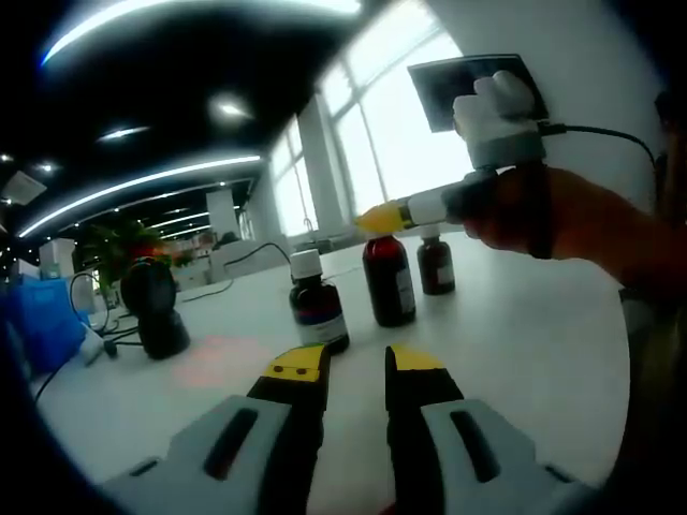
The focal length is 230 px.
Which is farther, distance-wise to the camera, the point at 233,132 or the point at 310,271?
the point at 233,132

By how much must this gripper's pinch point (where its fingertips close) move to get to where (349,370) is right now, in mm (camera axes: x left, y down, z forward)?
(-1, 52, 65)

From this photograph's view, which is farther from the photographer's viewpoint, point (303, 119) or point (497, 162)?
point (303, 119)

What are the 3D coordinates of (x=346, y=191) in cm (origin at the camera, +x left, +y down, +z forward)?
(5.7, -70.9, 234.7)

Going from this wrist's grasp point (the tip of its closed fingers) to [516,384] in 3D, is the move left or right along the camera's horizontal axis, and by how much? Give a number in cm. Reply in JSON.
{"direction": "right", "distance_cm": 11.1}

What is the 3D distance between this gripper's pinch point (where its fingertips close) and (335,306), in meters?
0.09

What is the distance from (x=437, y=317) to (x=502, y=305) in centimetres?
8.4

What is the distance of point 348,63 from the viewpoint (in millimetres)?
1726

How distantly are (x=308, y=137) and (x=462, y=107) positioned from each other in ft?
9.25

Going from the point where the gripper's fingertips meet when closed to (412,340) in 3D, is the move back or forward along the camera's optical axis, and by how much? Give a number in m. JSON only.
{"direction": "forward", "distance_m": 0.093}

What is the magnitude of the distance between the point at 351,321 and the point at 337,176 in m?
2.29

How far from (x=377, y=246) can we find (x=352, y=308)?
0.15 metres

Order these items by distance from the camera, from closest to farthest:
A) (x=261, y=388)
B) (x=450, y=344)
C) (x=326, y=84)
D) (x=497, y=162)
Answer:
(x=261, y=388), (x=497, y=162), (x=450, y=344), (x=326, y=84)

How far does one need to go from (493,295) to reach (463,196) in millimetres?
184

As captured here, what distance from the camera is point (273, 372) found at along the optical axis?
86mm

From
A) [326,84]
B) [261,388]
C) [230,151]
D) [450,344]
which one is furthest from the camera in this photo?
[230,151]

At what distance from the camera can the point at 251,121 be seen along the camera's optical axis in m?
2.67

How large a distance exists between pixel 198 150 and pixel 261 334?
371.0 centimetres

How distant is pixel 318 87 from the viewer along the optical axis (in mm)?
2159

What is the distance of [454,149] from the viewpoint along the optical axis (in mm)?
1326

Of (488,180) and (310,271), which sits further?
(310,271)

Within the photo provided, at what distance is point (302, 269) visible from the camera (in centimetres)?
20.4

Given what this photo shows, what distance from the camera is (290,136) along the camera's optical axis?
2.94 meters

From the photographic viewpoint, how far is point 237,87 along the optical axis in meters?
1.89

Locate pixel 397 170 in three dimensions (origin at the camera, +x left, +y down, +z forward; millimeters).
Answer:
(-384, -734, 1769)

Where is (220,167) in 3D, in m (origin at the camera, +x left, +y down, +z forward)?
(2.380, -1.643, 3.404)

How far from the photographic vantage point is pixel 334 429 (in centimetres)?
11.5
